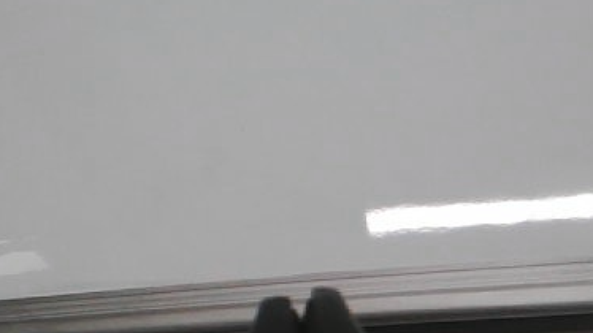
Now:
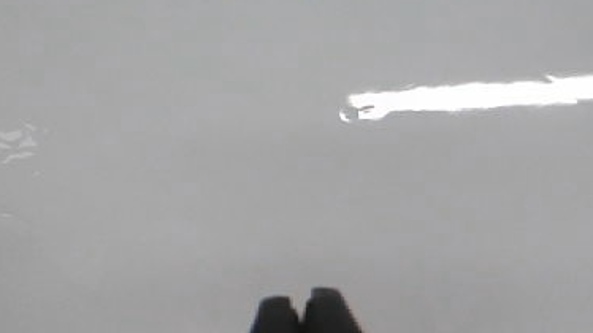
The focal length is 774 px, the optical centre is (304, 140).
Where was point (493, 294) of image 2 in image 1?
[483, 158]
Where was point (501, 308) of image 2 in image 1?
[493, 174]
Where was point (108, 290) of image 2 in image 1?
[44, 182]
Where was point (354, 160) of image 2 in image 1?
[321, 21]
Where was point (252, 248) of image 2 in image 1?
[208, 124]
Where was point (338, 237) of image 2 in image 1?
[304, 105]
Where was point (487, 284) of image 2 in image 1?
[475, 148]
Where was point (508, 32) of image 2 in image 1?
out of view
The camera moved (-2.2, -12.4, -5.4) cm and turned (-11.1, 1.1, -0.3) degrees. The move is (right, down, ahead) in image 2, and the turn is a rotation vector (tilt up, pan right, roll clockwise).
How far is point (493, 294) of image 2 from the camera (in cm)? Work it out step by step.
Same point in image 1: (483, 158)
Lens distortion: small
Without the rotation = (483, 158) rotated by (11.1, -1.1, 0.3) degrees = (470, 8)
Disparity in y = 8 - 294 = -286 px
Pixels from centre = 8 - 140 = -132 px
Depth = (focal length · move down - pixels from centre · move ahead) / disparity = (774 · (-12.4) - (-132) · (-5.4)) / (-286) = (-9597.6 - 712.8) / (-286) = -10310.4 / (-286) = 36.1 cm
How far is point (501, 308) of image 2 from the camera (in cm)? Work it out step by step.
Same point in image 1: (493, 174)
Lens distortion: small
Without the rotation = (493, 174) rotated by (11.1, -1.1, 0.3) degrees = (479, 24)
Disparity in y = 24 - 308 = -284 px
Pixels from centre = 24 - 140 = -116 px
Depth = (focal length · move down - pixels from centre · move ahead) / disparity = (774 · (-12.4) - (-116) · (-5.4)) / (-284) = (-9597.6 - 626.4) / (-284) = -10224 / (-284) = 36.0 cm
